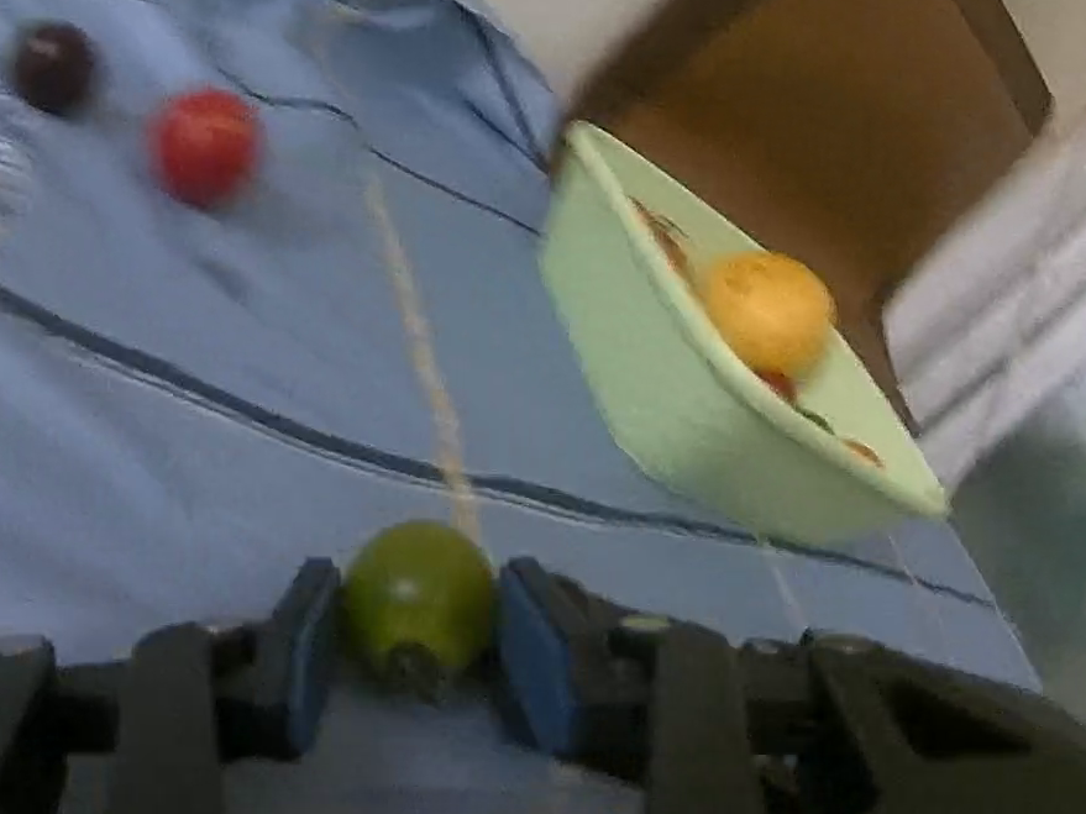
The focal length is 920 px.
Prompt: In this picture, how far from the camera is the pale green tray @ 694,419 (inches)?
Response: Looks like 10.7 in.

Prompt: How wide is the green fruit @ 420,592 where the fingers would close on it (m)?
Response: Around 0.027 m, I'd say.

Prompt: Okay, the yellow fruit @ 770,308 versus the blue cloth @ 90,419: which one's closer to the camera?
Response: The blue cloth is nearer.

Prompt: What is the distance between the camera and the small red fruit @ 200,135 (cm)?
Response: Roughly 21.2 cm from the viewpoint.

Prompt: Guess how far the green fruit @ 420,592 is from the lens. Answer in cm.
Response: It's 14.8 cm away.

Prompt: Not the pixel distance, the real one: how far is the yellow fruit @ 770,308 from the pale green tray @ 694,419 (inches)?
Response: They're about 5.0 in apart.

